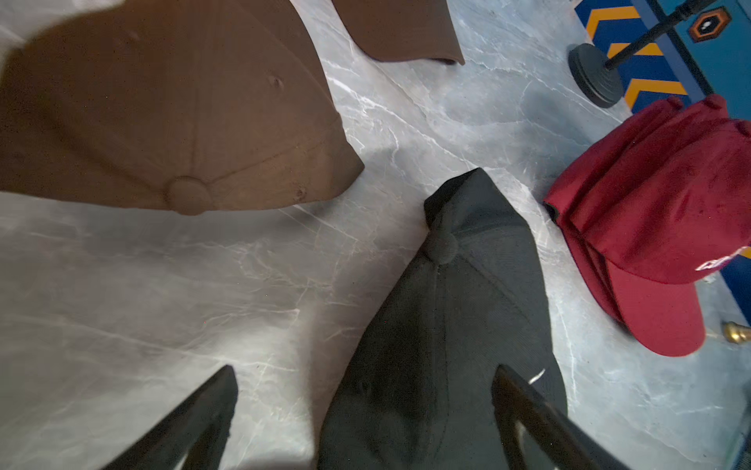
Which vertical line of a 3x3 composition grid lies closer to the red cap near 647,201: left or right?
right
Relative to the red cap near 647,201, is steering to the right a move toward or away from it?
toward
